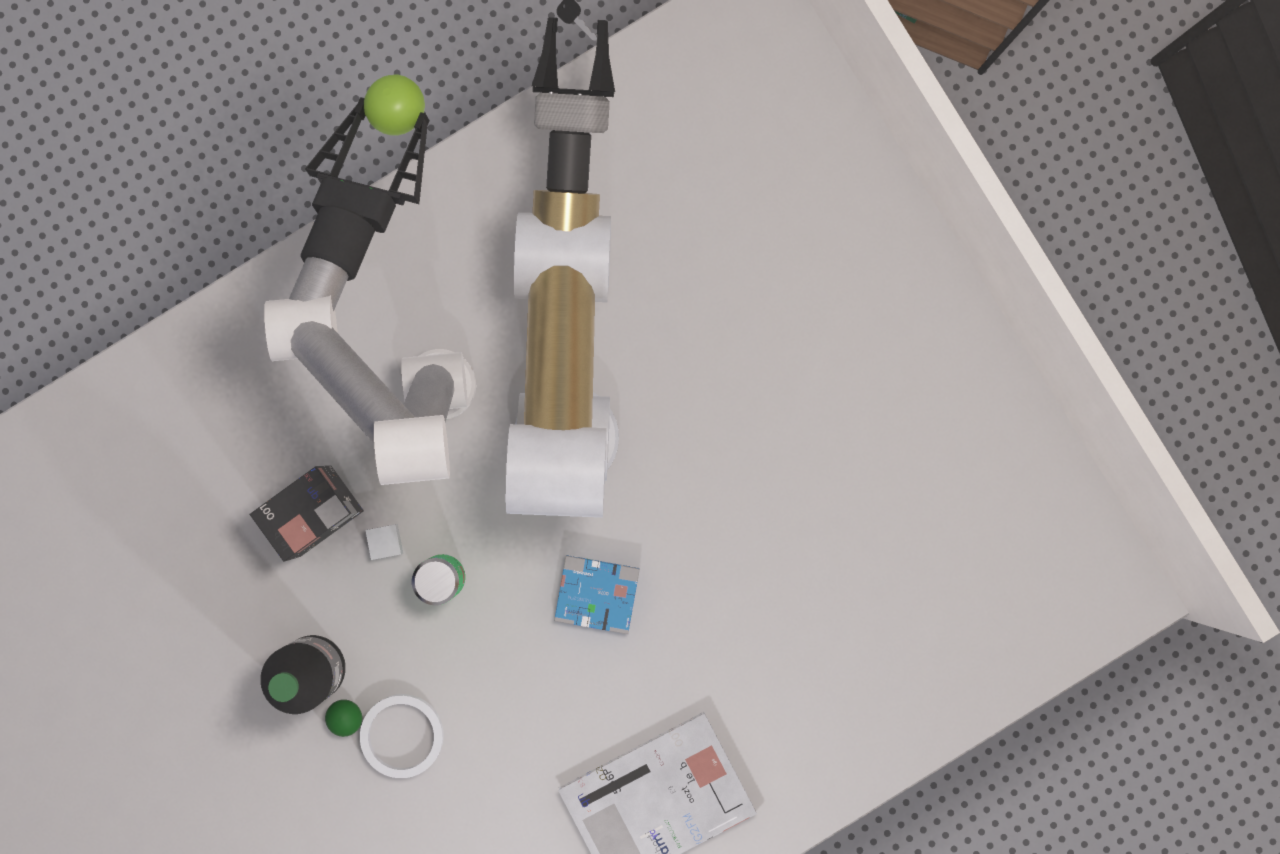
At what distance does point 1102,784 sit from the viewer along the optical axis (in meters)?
4.218

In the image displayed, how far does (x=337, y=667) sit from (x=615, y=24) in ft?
3.808

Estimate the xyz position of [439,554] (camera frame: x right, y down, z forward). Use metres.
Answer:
(-0.231, 0.147, 3.551)

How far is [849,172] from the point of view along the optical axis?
3.565 m

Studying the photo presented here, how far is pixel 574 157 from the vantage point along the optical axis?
10.745 ft

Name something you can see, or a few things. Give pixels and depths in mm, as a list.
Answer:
- box (597, 594): 3533 mm

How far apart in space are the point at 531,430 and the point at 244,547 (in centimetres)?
54.0

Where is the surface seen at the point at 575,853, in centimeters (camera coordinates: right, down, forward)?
(-7.5, 49.3, 355.9)

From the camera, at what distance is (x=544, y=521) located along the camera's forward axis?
3562mm

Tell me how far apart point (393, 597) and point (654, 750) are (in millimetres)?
350

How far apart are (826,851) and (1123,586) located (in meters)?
0.825

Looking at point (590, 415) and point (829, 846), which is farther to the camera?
point (829, 846)

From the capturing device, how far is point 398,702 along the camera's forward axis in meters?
3.536

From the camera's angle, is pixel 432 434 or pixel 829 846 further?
pixel 829 846

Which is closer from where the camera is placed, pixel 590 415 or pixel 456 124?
pixel 590 415

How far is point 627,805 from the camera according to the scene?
353.1cm

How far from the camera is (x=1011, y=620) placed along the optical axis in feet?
11.683

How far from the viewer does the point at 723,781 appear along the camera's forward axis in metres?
3.531
